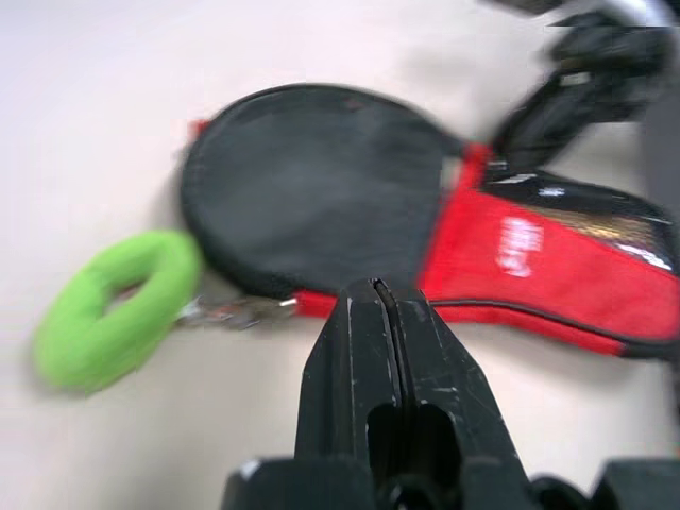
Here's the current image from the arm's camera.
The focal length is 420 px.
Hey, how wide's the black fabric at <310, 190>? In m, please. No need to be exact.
0.15 meters
